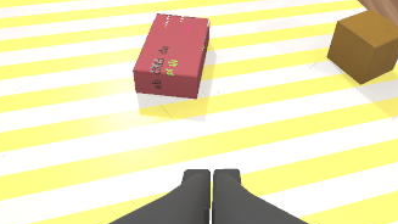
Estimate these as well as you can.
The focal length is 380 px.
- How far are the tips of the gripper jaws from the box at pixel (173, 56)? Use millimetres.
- 154 mm
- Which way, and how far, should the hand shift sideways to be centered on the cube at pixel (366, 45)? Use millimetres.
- 110 mm right
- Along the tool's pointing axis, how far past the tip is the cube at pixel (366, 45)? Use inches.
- 6.0 in
